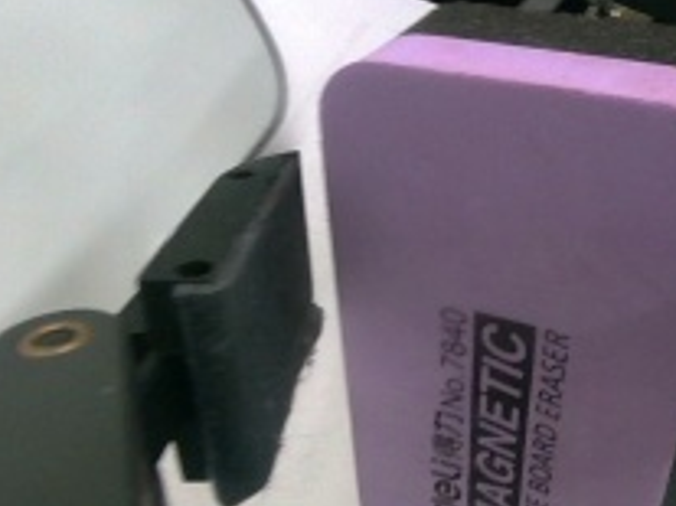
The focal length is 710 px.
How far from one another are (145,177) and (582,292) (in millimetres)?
184

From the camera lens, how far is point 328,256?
0.307 metres

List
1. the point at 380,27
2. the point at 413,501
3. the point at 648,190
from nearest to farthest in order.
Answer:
the point at 648,190 < the point at 413,501 < the point at 380,27

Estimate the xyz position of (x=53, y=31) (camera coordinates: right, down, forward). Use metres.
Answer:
(-0.081, -0.065, 0.228)

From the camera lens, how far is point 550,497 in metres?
0.108

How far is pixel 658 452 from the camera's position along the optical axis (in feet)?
0.312

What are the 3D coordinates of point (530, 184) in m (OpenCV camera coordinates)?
(0.024, -0.009, 0.086)

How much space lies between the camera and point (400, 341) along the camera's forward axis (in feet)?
0.351

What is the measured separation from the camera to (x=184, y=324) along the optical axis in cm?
8.3

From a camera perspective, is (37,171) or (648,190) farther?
(37,171)

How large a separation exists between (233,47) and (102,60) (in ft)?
0.235

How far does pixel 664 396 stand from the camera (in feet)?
0.298

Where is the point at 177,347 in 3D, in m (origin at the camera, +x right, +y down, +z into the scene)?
(-0.018, 0.011, 0.085)

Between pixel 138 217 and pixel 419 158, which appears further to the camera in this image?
pixel 138 217

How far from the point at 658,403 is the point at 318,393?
0.174m

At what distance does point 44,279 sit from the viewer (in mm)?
208

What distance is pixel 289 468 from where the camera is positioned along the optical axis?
234 millimetres

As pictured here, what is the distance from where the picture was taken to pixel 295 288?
10.5 cm

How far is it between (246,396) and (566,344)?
0.043 metres

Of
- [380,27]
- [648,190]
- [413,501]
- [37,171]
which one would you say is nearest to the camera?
[648,190]

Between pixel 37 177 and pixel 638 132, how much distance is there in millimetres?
178

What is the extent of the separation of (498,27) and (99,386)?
6.8 centimetres
